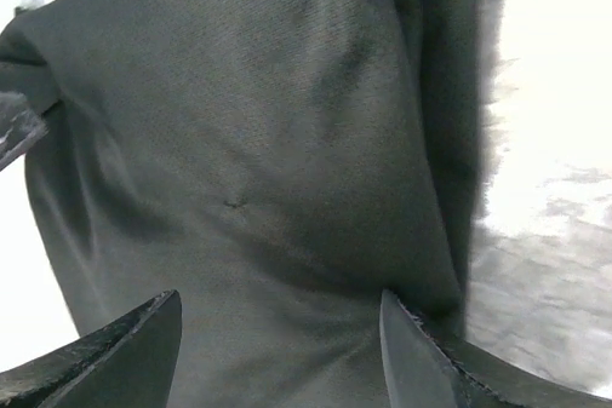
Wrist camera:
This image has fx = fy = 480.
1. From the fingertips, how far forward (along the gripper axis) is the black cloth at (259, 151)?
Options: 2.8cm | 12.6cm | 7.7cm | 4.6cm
2.8cm
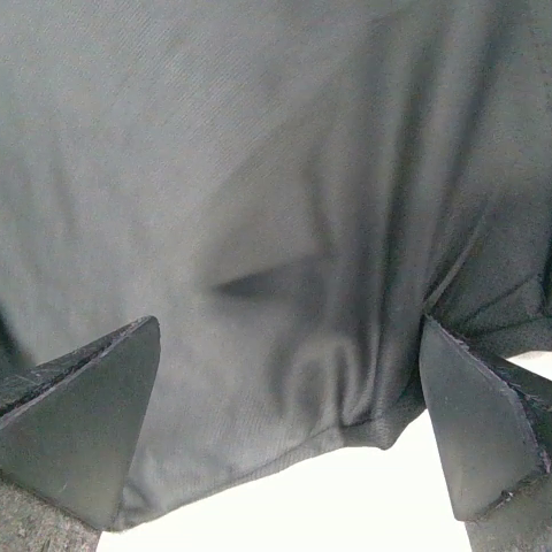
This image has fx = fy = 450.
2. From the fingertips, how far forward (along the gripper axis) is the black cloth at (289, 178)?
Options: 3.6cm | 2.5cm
3.6cm
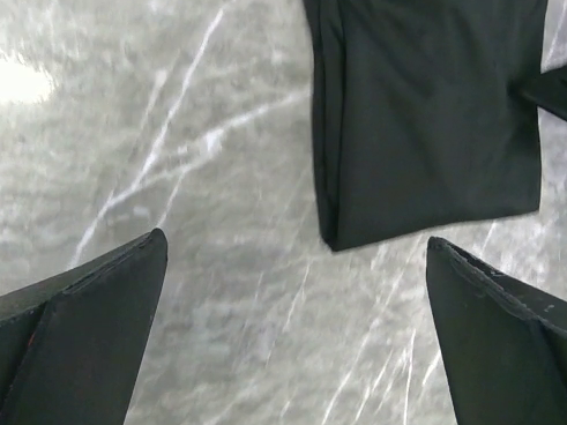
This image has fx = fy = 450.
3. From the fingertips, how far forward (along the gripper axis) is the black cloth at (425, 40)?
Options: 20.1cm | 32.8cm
20.1cm
